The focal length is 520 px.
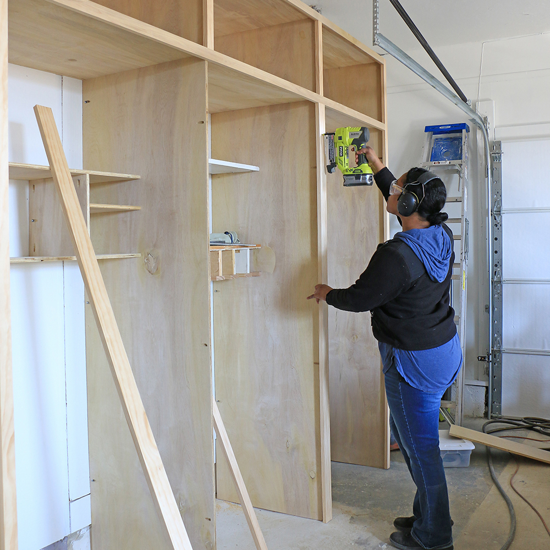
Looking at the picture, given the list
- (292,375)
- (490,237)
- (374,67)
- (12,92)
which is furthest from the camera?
(490,237)

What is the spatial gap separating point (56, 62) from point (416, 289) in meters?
1.67

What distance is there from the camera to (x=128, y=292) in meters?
2.10

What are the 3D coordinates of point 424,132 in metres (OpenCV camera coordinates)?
(1.29, -1.23, 4.49)

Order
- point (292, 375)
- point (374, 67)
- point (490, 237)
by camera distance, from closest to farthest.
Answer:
point (292, 375) < point (374, 67) < point (490, 237)

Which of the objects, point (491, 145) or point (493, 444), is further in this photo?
point (491, 145)

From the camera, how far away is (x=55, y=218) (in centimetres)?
189

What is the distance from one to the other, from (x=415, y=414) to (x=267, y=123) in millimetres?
1587

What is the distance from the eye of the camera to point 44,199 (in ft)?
6.29

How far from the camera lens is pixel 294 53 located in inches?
98.8

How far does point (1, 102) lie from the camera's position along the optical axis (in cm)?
131

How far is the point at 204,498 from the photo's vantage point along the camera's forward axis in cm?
195

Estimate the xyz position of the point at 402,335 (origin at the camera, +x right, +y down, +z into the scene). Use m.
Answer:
(0.55, 0.26, 2.25)

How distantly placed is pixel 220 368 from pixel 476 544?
1.49 m

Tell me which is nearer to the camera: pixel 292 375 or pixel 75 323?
pixel 75 323

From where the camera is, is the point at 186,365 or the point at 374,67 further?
the point at 374,67

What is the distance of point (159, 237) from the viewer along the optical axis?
6.58 ft

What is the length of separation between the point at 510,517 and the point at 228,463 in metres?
1.51

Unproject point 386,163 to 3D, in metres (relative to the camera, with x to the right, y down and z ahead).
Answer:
(0.69, -0.69, 3.20)

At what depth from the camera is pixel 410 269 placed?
2.16 metres

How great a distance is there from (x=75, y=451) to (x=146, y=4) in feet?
5.79

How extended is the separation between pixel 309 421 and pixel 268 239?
948 millimetres

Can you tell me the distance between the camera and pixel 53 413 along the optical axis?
208 cm
